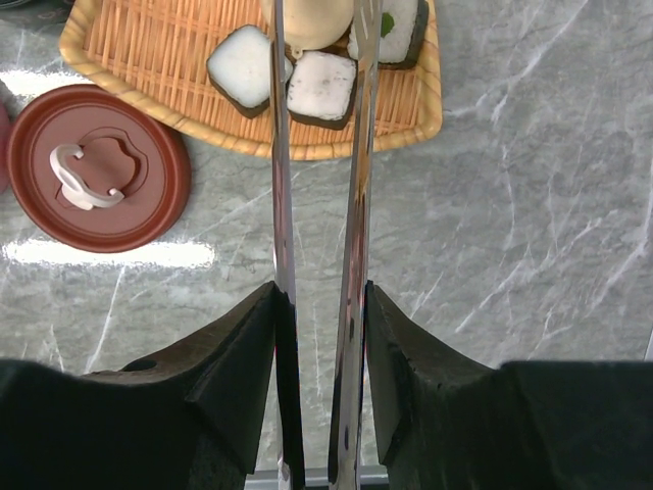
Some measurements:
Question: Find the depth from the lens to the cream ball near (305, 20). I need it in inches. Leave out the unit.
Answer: 9.3

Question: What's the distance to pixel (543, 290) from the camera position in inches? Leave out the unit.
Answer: 13.7

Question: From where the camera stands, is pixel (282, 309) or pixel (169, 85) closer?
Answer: pixel (282, 309)

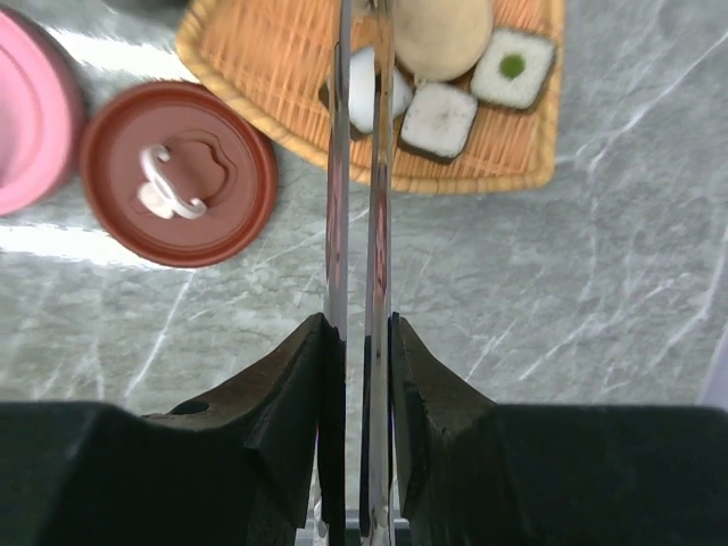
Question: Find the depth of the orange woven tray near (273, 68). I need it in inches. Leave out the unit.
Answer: 10.2

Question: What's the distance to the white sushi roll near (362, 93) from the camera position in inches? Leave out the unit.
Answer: 10.1

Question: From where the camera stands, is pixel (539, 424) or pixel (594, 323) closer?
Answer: pixel (539, 424)

